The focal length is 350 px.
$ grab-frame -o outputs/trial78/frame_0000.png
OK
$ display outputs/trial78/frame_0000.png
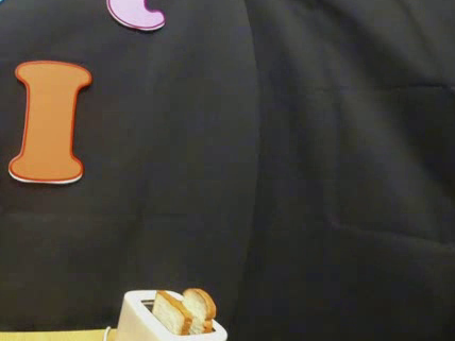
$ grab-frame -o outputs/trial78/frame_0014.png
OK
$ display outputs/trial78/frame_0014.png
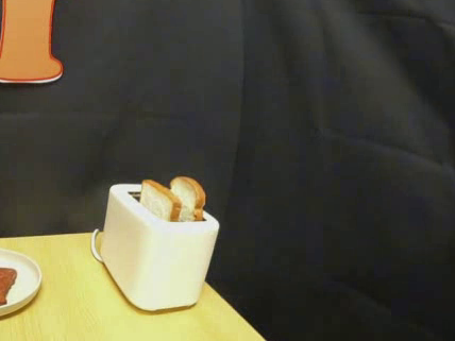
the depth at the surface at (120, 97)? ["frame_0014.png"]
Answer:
743 millimetres
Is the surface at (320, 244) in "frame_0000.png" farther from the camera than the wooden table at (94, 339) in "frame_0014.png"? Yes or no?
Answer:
yes
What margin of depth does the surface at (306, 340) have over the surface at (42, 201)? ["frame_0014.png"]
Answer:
109 millimetres
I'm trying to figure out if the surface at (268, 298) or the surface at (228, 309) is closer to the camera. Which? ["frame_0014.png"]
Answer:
the surface at (228, 309)
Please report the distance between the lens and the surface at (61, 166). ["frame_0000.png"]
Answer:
664 millimetres
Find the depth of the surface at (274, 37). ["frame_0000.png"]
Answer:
954 millimetres
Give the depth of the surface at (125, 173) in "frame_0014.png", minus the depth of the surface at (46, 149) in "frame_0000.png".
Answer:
144 millimetres
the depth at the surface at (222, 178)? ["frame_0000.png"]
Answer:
902 millimetres
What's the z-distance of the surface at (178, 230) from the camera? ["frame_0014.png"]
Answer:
468 millimetres
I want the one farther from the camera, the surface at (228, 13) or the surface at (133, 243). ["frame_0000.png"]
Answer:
the surface at (228, 13)
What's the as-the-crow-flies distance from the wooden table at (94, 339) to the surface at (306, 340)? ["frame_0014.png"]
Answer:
613 millimetres
